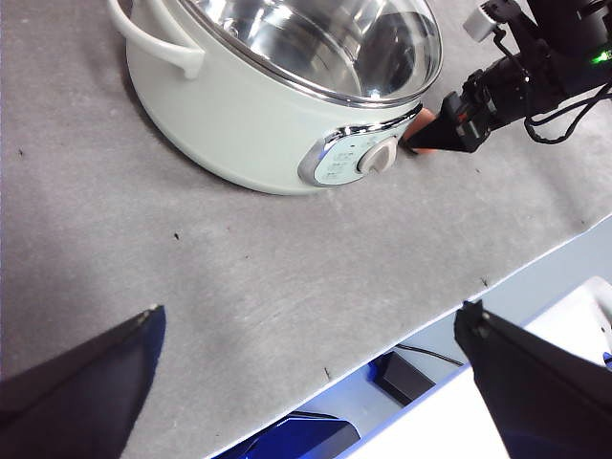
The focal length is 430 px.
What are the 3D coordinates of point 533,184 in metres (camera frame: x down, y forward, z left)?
(-0.063, 0.597, -0.301)

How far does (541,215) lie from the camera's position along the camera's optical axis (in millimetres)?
571

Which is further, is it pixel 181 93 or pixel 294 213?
pixel 294 213

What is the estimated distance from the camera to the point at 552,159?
65.0 cm

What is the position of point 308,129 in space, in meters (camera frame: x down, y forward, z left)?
(-0.069, 0.300, 0.003)

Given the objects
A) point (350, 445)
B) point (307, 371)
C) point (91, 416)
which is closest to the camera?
point (91, 416)

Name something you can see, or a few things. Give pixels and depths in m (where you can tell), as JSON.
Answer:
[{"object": "pot", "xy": [239, 104], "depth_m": 0.289}, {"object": "egg", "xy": [420, 120]}]

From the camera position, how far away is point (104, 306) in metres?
0.293

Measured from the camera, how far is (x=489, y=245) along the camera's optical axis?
0.498 m

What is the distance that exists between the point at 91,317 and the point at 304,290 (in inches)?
6.27

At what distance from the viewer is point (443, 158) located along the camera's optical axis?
53.6 centimetres

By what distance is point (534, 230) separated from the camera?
1.801 ft

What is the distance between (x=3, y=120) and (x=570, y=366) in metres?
0.379

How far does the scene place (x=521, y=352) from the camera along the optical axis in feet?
0.327

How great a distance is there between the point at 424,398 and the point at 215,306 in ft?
0.632

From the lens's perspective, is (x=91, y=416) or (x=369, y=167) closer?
(x=91, y=416)

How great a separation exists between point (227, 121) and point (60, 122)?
0.461ft

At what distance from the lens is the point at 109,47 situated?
1.285 feet
